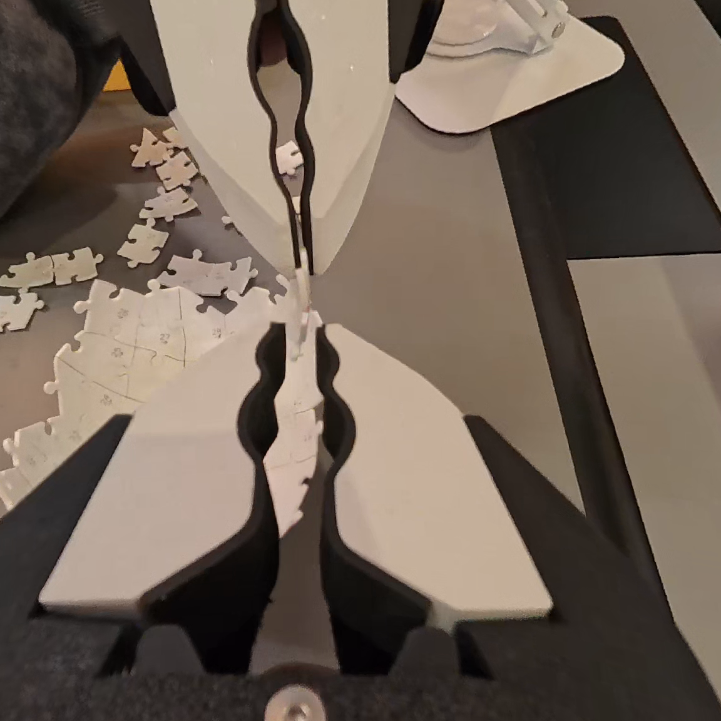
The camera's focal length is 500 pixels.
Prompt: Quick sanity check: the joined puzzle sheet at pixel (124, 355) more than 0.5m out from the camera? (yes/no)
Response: no

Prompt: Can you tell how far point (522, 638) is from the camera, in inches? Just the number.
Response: 2.5

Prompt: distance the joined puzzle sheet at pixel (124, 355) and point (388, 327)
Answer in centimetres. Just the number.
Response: 14.2

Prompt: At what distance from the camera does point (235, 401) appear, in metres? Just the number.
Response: 0.094

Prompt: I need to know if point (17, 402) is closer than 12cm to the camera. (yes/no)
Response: no

